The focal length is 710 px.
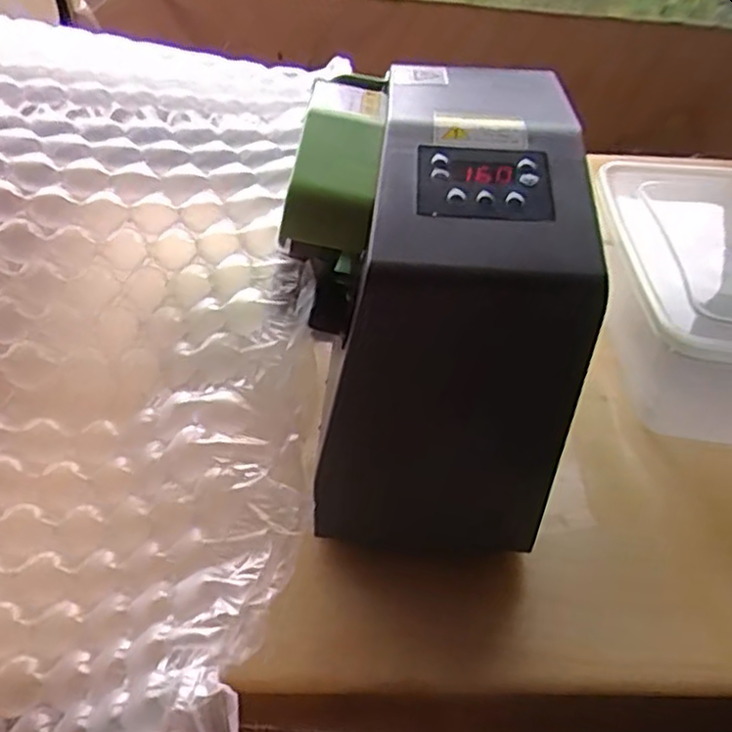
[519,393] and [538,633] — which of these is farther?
[538,633]

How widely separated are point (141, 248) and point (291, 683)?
0.32 metres

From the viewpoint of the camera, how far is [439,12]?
56.52 inches

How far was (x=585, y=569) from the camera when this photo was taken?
55.6 cm

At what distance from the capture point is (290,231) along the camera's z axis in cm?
43.9

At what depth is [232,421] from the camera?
0.42 m

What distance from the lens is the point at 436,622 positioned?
50.4 centimetres

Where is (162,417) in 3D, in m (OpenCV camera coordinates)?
(-0.126, 0.032, 0.443)

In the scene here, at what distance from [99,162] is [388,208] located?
0.25 meters

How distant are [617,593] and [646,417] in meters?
0.20

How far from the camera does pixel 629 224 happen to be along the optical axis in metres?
0.86

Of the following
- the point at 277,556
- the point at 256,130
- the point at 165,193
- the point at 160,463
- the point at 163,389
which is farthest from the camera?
the point at 256,130

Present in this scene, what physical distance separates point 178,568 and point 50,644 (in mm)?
89

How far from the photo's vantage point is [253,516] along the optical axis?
15.33 inches

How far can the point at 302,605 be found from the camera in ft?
1.67

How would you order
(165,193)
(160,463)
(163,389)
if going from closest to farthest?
(160,463) < (163,389) < (165,193)

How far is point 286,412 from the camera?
16.86 inches

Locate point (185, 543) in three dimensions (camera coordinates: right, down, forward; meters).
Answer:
(-0.101, 0.099, 0.399)

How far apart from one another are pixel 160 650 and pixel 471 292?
0.24 m

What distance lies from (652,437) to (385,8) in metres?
1.18

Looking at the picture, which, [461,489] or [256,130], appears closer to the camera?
[461,489]

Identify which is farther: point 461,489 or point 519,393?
point 461,489

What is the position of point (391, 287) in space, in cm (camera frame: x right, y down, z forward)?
(1.5, -4.4, 39.9)
